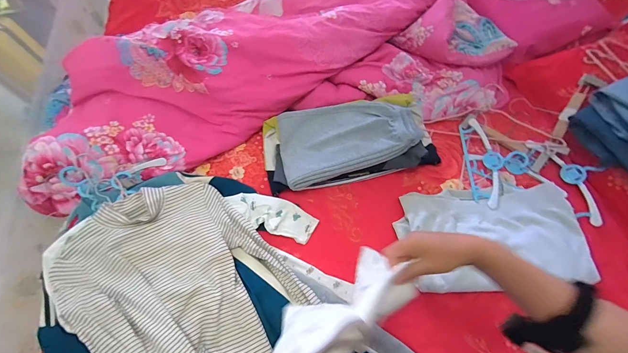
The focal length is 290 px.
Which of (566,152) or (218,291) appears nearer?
(218,291)

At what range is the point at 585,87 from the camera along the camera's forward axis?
807mm

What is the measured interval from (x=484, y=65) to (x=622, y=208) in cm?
53.0

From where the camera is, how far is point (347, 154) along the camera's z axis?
772mm

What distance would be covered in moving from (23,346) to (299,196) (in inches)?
28.88

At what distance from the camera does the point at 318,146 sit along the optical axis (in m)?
0.808

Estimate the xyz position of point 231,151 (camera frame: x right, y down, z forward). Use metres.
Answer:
(-0.250, -0.075, 0.889)

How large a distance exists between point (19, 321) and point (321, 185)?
2.600 feet

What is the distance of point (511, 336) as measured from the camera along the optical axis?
368 mm

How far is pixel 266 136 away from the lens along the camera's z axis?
2.836 feet

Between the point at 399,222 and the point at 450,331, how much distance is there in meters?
0.269

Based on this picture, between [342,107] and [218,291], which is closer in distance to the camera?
[218,291]

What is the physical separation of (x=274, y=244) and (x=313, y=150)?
270mm

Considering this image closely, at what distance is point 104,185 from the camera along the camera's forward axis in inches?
30.19

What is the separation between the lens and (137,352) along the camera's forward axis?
0.582m

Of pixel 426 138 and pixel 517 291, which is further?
pixel 426 138

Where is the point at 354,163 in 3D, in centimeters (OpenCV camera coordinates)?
(10.7, -3.5, 76.7)

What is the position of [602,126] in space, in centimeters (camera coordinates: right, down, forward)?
(73.4, -12.7, 74.6)

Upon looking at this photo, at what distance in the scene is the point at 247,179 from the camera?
0.837 meters

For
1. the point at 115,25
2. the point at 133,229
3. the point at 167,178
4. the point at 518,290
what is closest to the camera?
the point at 518,290

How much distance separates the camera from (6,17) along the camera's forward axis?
1.466 metres

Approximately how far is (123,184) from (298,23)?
66.7 cm

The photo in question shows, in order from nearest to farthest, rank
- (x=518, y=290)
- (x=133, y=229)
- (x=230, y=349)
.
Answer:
(x=518, y=290) → (x=230, y=349) → (x=133, y=229)
